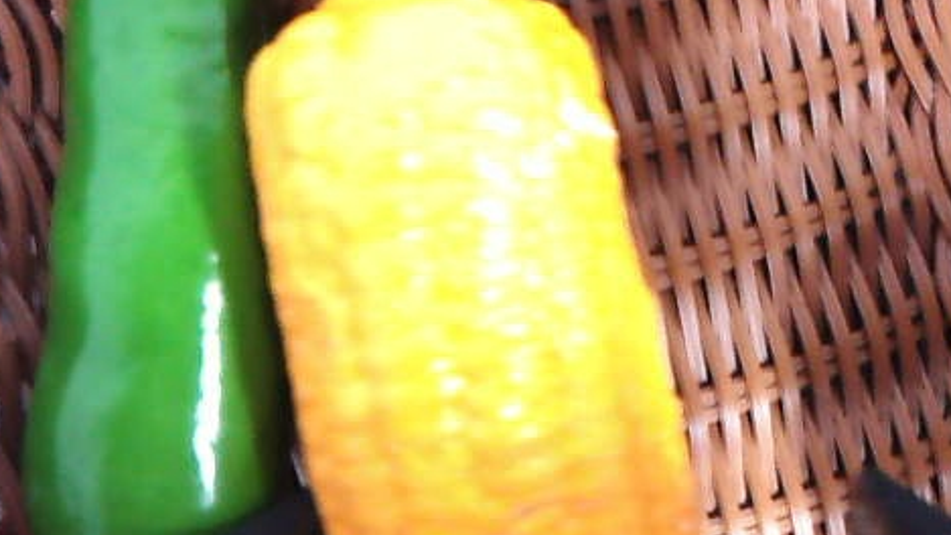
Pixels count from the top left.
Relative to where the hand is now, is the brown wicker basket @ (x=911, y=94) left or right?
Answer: right
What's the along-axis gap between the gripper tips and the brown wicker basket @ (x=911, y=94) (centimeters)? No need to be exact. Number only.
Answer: 5
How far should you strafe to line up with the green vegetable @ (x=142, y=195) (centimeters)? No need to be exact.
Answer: 6 to the left
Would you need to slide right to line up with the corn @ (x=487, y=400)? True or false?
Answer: False.
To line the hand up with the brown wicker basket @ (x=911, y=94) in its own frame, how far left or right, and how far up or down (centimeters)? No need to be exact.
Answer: 5 to the right, then 5 up
